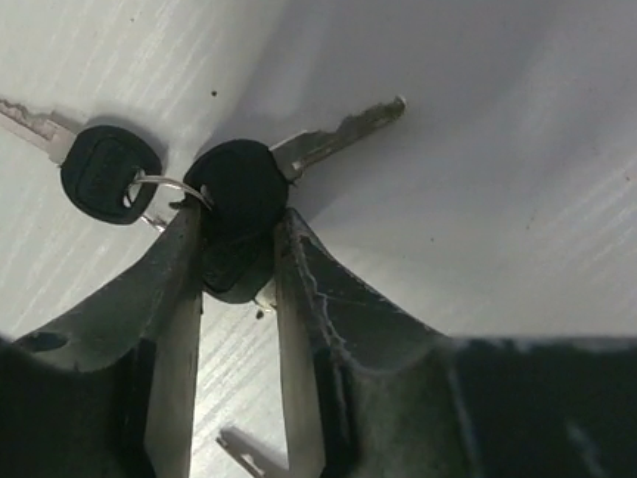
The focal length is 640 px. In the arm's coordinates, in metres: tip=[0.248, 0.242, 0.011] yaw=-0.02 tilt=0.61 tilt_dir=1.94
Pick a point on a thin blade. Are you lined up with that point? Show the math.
Thin blade: pixel (310, 146)
Going straight down, the gripper lands at: (237, 219)
Offset right in the picture ≈ 0.016 m
Offset up in the picture ≈ 0.018 m
Picture right, in the arm's axes = (cos(yaw), sin(yaw)) = (cos(-0.02), sin(-0.02)) = (1.000, -0.020)
Picture up, in the arm's axes = (-sin(yaw), cos(yaw)) = (0.020, 1.000)
Move = offset right * picture right + offset up * picture up = 0.016 * (1.000, -0.020) + 0.018 * (0.020, 1.000) = (0.016, 0.018) m
Goal = tip + move = (0.248, 0.242) + (0.016, 0.018) = (0.264, 0.260) m
Distance to move = sqrt(0.016^2 + 0.018^2) = 0.024 m
Lined up (within 0.02 m)? 0.024 >= 0.02, so no
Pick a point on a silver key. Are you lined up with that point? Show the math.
Silver key: pixel (254, 462)
Going straight down, the gripper lands at: (237, 219)
Offset right in the picture ≈ 0.003 m
Offset up in the picture ≈ -0.079 m
Picture right, in the arm's axes = (cos(yaw), sin(yaw)) = (cos(-0.02), sin(-0.02)) = (1.000, -0.020)
Picture up, in the arm's axes = (-sin(yaw), cos(yaw)) = (0.020, 1.000)
Move = offset right * picture right + offset up * picture up = 0.003 * (1.000, -0.020) + (-0.079) * (0.020, 1.000) = (0.001, -0.079) m
Goal = tip + move = (0.248, 0.242) + (0.001, -0.079) = (0.249, 0.163) m
Distance to move = sqrt(0.001^2 + (-0.079)^2) = 0.079 m
Lined up (within 0.02 m)? 0.079 >= 0.02, so no
